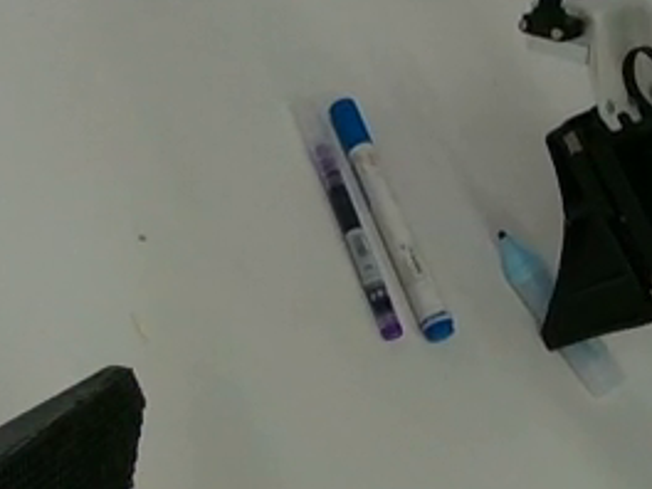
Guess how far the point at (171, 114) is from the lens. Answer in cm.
Around 48.0 centimetres
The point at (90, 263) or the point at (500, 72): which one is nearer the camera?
The point at (90, 263)
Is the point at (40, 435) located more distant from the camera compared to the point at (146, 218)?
No
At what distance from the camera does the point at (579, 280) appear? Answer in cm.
Around 46.5 centimetres
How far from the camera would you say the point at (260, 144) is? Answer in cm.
Around 49.2 centimetres
